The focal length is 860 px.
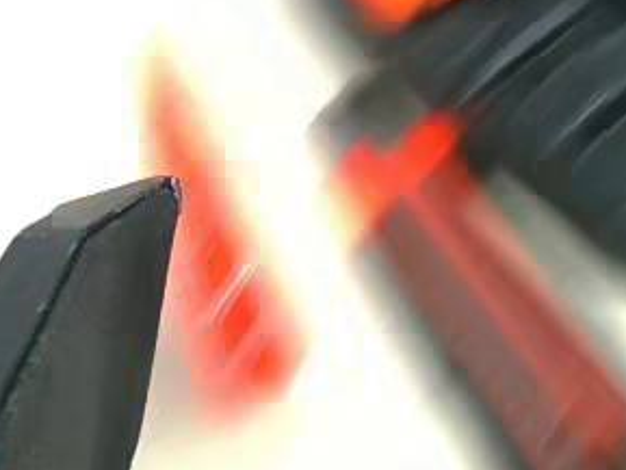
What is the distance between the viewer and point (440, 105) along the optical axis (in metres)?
0.197

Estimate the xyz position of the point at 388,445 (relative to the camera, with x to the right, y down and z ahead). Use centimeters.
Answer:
(1.5, 4.2, 17.3)

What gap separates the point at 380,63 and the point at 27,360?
15.5cm

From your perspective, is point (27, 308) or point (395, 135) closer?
point (27, 308)

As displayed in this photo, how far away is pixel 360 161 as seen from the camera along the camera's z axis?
201 mm

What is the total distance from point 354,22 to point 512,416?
10.6 cm

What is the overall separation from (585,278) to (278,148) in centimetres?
7.8

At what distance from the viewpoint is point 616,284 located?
193 mm

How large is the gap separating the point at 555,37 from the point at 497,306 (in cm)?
7.9

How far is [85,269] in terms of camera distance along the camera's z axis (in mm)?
77

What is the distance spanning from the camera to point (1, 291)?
7.3 centimetres

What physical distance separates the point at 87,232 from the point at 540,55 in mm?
157

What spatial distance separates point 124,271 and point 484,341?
105 mm

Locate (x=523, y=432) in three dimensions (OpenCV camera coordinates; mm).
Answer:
(41, 38, 166)

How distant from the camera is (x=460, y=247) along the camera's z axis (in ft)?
0.602

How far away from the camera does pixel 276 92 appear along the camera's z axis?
0.703 feet

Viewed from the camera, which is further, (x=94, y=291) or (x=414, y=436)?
(x=414, y=436)

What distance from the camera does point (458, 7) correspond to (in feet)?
0.708

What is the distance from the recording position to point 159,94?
0.212 m

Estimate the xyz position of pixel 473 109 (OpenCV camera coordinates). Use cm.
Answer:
(3.7, -2.9, 19.4)

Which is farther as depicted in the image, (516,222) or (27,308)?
(516,222)
